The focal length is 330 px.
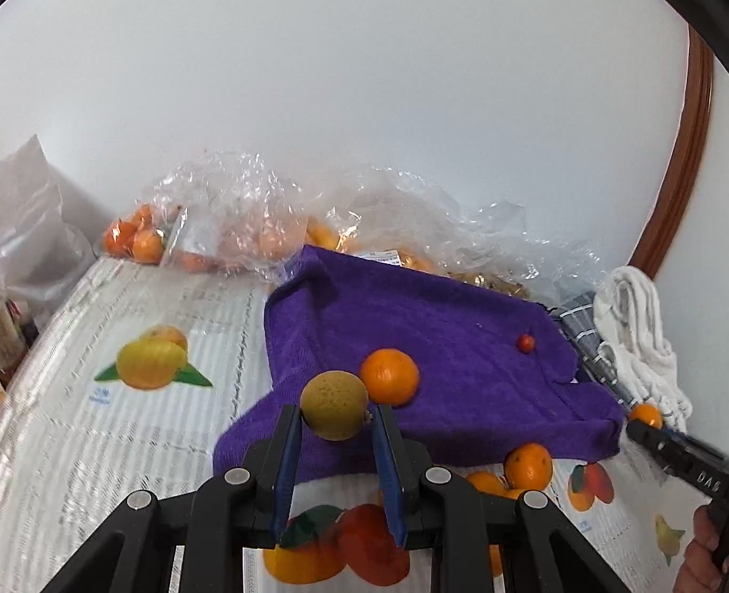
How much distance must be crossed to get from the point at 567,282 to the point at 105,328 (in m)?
0.575

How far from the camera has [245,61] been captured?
30.8cm

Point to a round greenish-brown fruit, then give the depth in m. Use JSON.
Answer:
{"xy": [335, 406], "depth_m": 0.112}

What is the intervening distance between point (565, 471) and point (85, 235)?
0.690 meters

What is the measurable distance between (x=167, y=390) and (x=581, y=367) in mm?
418

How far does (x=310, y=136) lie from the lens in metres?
0.378

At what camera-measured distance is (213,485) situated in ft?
0.213

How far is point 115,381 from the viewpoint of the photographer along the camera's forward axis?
170 mm

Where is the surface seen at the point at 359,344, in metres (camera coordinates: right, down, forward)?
(-0.004, 0.041, 0.279)

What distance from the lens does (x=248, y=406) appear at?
0.641 feet

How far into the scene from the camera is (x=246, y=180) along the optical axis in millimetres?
310

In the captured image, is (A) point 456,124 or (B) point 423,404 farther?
(A) point 456,124

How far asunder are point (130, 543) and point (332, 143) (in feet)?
1.404

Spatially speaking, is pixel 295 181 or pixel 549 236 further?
pixel 549 236

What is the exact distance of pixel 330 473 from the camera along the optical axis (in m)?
0.171

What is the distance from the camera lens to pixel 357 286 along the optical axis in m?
0.343

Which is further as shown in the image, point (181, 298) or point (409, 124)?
point (409, 124)

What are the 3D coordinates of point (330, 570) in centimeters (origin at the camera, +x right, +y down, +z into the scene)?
(-1.4, 13.9, 12.3)
